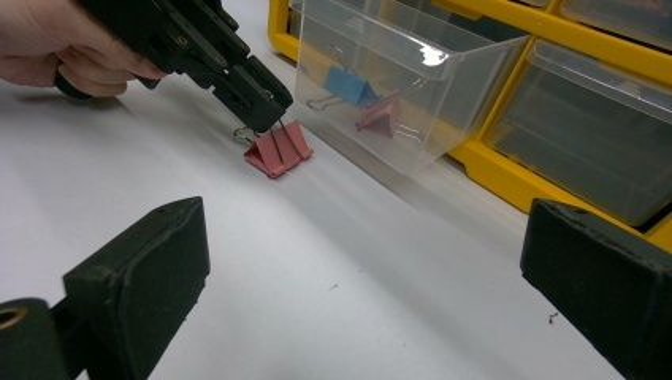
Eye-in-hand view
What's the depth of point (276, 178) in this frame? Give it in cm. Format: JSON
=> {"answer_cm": 22.7}
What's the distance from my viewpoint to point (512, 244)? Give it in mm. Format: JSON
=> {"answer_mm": 223}
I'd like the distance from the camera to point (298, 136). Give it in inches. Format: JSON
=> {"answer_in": 9.4}
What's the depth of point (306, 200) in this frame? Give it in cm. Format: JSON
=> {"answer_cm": 21.6}
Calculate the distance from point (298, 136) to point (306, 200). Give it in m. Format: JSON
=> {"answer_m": 0.050}
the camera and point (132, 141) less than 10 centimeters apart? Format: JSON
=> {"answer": false}
